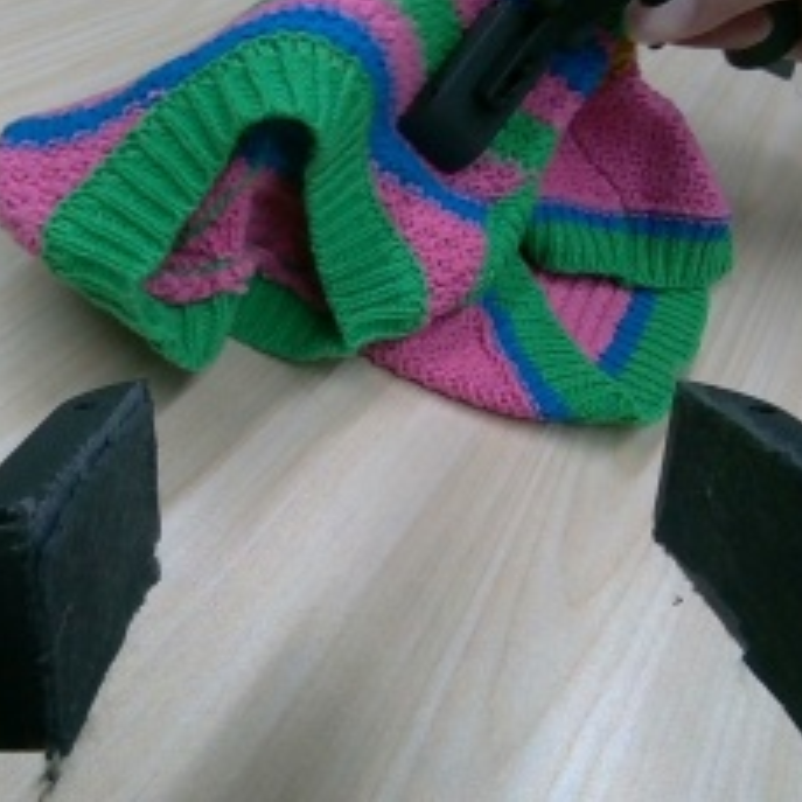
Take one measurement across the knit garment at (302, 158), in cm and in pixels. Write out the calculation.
Real size ≈ 19.4 cm
Endpoints: (30, 118), (726, 221)
Size in the image = √((726 - 30)² + (221 - 118)²) = 704 px
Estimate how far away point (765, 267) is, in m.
0.271
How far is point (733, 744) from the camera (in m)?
0.154
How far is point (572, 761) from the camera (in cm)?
14.5
